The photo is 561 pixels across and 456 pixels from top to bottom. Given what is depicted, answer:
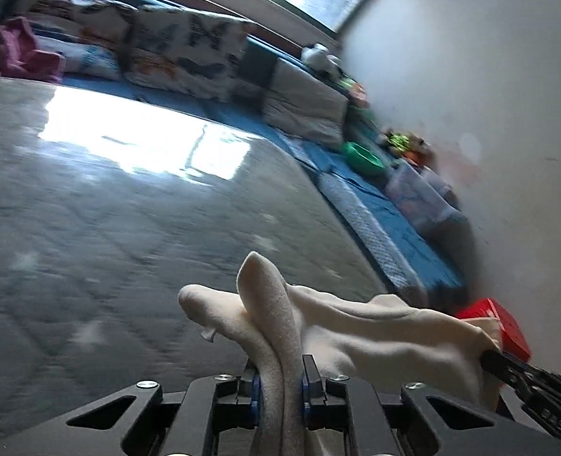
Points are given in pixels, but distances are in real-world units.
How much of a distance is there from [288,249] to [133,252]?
0.183m

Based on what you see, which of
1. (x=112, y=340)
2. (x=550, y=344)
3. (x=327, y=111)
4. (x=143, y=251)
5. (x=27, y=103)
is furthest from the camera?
(x=327, y=111)

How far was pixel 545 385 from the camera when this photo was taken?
0.215 metres

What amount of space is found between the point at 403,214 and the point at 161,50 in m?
1.557

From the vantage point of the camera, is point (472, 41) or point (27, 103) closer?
point (27, 103)

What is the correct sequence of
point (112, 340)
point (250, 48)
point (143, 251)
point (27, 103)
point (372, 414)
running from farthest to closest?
1. point (250, 48)
2. point (27, 103)
3. point (143, 251)
4. point (112, 340)
5. point (372, 414)

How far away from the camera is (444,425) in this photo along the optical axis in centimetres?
6.5

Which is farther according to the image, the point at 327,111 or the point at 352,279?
the point at 327,111

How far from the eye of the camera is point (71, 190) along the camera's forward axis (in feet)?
0.881

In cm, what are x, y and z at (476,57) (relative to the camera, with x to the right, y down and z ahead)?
(127.4, -117.7, 185.2)

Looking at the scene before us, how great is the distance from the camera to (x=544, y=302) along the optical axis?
1451mm

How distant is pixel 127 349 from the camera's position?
196 millimetres

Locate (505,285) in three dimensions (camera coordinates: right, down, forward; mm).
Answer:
(1251, 275, 1641)

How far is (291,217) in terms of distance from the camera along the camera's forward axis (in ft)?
1.500

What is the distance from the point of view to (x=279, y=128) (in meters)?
1.931

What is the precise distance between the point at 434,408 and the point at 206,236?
27.5 centimetres

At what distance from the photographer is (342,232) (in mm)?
516

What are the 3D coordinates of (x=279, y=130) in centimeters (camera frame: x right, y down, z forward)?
(-0.6, -54.6, 191.5)

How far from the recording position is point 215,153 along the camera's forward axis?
474mm

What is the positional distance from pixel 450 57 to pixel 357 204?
1.397m

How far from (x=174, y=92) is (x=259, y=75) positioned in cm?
58.4

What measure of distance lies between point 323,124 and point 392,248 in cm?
98.7

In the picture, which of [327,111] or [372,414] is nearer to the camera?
[372,414]
